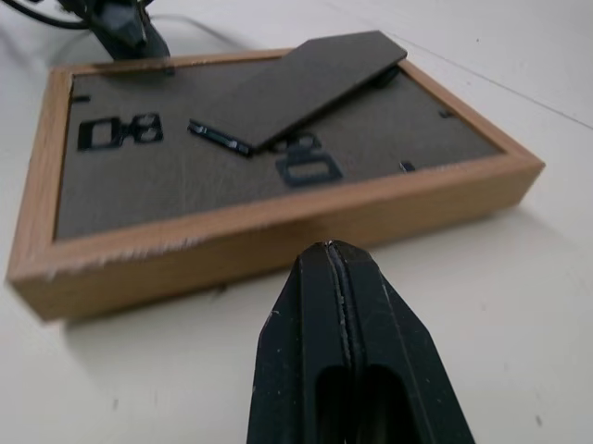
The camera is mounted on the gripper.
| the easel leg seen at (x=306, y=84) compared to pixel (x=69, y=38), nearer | The easel leg seen at (x=306, y=84). |
